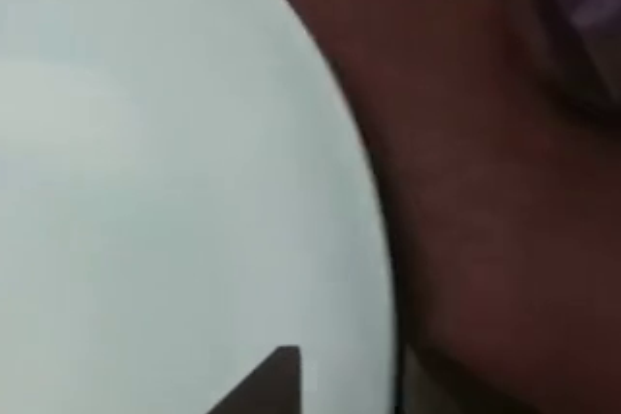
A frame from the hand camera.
What is the full left/right, up/down, forward/back move of the jaws toward the plate at (22, 194) (inches)? Answer in JSON. Use signs: + is left and down and forward.
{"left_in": 3.2, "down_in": -0.6, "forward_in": 2.6}

